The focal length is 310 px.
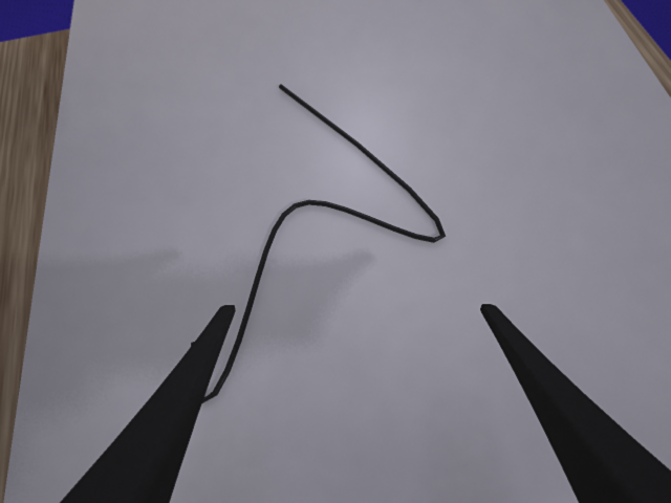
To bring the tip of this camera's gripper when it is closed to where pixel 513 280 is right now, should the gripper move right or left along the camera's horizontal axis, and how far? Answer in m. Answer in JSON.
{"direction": "right", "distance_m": 0.097}

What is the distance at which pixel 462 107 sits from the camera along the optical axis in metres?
0.23

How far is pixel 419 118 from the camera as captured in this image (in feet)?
0.75

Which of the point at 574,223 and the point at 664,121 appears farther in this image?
the point at 664,121

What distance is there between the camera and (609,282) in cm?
18.6

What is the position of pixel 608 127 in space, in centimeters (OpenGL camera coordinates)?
(19.4, 8.8, -22.2)

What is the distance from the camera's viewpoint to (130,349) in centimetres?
17.8

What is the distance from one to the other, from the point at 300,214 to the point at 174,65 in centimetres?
16.9

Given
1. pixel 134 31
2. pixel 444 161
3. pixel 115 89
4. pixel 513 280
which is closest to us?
pixel 513 280

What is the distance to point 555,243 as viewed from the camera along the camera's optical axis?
0.19 meters

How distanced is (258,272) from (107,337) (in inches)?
3.68

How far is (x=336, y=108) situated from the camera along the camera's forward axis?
232mm

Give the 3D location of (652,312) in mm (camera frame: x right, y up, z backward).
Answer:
(182, -35, -179)

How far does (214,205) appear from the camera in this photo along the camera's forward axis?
0.21 m

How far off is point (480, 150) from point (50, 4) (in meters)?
1.84

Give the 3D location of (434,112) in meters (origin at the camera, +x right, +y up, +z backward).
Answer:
(0.073, 0.102, -0.229)

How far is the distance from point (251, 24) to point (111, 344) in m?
0.27

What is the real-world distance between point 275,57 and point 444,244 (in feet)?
0.65

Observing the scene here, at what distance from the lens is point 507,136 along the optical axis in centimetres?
22.1

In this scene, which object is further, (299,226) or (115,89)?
(115,89)

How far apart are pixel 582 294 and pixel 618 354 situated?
0.115ft

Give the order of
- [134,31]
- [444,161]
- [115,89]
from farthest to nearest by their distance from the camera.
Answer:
1. [134,31]
2. [115,89]
3. [444,161]

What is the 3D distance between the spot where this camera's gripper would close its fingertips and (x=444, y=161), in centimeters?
13.5

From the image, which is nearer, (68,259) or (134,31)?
(68,259)

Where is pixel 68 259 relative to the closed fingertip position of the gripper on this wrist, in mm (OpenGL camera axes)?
(-178, 19, -64)

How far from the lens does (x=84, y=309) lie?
0.611ft
